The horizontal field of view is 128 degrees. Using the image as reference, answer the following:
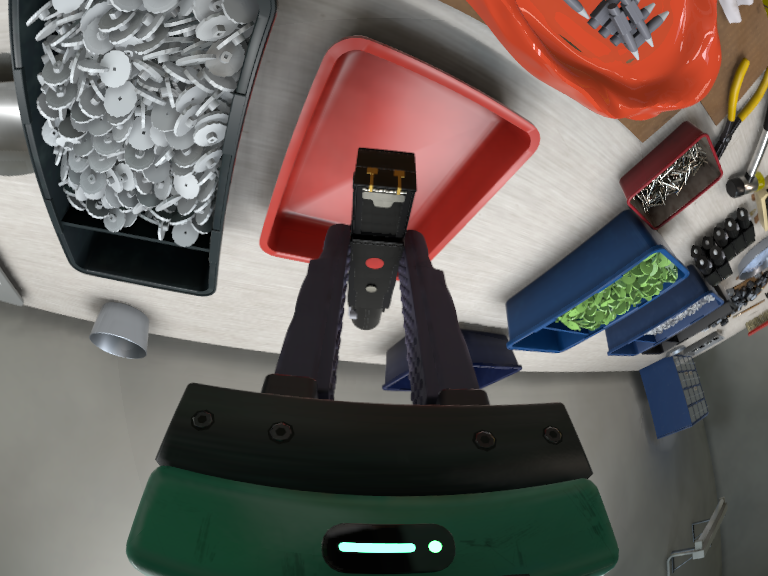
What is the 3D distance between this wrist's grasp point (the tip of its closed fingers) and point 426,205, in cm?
12.8

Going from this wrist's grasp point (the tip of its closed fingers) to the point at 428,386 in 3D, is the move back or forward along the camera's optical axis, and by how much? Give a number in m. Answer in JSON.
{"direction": "back", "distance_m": 0.085}

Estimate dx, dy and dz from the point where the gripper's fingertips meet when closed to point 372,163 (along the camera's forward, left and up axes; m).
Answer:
(-0.043, 0.000, 0.025)

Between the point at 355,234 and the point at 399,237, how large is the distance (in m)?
0.018

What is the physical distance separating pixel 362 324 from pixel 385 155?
0.116m

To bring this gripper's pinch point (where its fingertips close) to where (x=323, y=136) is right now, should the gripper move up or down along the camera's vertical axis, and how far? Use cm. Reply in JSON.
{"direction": "up", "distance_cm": 8.0}

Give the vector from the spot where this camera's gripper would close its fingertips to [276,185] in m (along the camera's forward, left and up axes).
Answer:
(0.034, 0.063, 0.042)

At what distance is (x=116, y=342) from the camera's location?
1.310 feet

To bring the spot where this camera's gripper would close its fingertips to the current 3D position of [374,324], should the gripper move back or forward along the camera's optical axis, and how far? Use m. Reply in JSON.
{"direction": "forward", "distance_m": 0.051}

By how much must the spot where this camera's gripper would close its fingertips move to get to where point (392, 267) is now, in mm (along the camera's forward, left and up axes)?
(-11, -8, -13)

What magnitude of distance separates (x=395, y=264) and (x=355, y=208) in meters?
0.035

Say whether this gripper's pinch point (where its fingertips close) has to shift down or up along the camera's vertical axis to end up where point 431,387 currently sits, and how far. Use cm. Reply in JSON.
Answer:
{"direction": "down", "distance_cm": 4.7}

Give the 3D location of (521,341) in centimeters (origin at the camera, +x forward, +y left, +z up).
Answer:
(43.2, -18.4, -7.2)

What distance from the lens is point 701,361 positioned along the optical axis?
60.65 inches

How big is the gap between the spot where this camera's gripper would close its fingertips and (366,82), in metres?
0.104

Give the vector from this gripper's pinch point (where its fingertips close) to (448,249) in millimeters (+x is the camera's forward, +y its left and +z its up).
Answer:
(173, -69, 16)

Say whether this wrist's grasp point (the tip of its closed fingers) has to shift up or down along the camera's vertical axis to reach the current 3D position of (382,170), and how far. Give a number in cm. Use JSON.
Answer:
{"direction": "up", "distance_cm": 2.1}

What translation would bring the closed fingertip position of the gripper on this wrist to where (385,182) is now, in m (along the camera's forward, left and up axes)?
(-0.048, -0.005, 0.015)

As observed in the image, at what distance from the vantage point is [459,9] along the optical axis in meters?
0.143

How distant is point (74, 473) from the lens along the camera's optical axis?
308 mm
